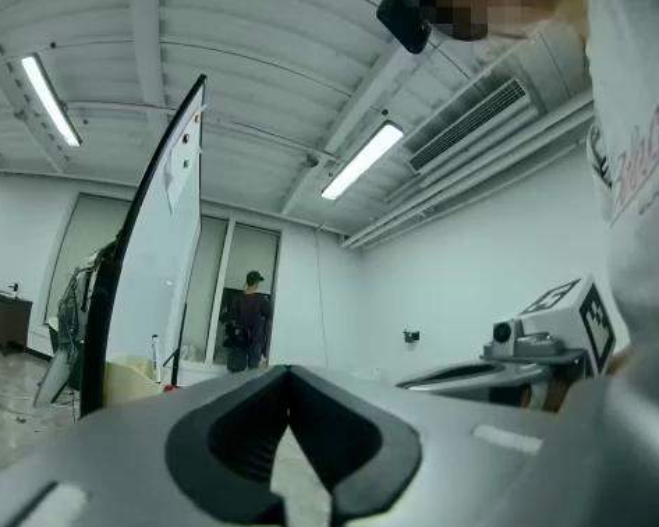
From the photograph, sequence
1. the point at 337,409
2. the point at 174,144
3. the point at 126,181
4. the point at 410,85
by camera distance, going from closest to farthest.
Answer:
1. the point at 337,409
2. the point at 174,144
3. the point at 410,85
4. the point at 126,181

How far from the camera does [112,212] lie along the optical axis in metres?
1.896

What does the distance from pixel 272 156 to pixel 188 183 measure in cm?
170.9

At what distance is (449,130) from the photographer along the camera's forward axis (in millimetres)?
1574

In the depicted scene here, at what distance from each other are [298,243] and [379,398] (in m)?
3.035

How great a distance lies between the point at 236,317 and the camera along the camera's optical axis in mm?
2218

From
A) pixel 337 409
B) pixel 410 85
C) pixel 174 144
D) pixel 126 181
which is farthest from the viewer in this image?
pixel 126 181

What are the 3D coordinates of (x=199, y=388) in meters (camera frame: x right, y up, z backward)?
(-0.051, -0.052, -0.068)

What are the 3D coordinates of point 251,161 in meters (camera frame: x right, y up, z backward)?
(-0.811, 1.120, -2.030)

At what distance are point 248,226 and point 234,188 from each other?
1.975 feet

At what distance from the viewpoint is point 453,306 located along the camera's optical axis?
2.081 meters

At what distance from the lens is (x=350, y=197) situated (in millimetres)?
2603

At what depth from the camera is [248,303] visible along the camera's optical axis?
7.507 ft

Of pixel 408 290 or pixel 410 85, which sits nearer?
pixel 410 85

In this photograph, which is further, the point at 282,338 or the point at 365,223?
the point at 365,223

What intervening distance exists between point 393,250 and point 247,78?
2.604 meters

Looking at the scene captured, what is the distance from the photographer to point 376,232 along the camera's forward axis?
9.276 feet

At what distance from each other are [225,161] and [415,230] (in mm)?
2463

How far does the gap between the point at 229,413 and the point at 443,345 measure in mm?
2472

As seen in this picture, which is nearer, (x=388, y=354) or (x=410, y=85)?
(x=410, y=85)

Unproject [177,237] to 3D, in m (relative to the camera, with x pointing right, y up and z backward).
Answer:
(-0.490, 0.088, -0.571)

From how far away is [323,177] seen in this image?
2282 millimetres

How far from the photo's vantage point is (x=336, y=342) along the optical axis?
9.512ft
